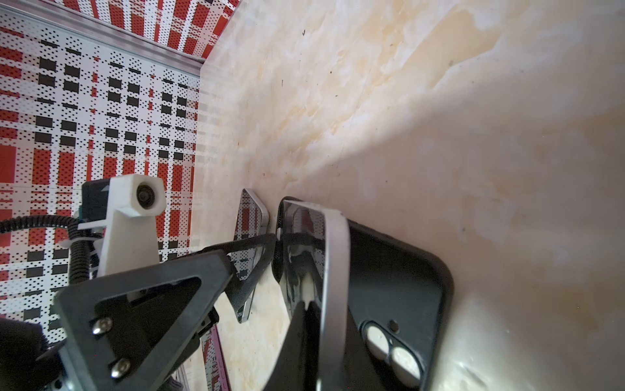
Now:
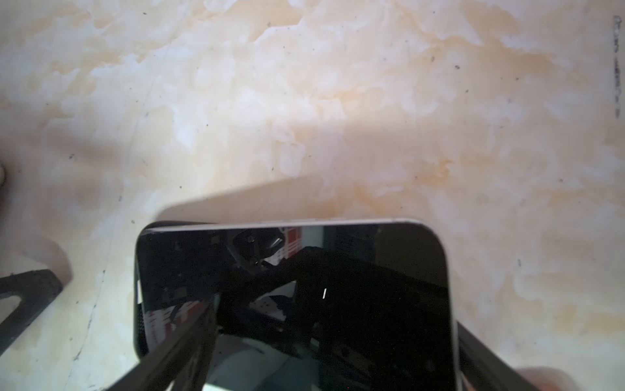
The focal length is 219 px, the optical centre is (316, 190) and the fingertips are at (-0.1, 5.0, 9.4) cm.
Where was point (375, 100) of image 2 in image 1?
out of view
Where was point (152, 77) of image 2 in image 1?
[342, 144]
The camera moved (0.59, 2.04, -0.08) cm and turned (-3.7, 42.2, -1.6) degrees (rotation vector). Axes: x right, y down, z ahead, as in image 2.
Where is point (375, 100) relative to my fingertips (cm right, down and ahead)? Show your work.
Same point in image 1: out of view, so can't triangulate
Estimated depth ≈ 11.1 cm
Right of the camera ≈ 3.0 cm
Down from the camera ≈ -4.3 cm
Offset = (right, down, depth) − fingertips = (3.0, -4.3, 11.1) − (-0.1, 5.0, 9.4) = (3.1, -9.3, 1.7) cm
Would closing now pinch that exact spot? no
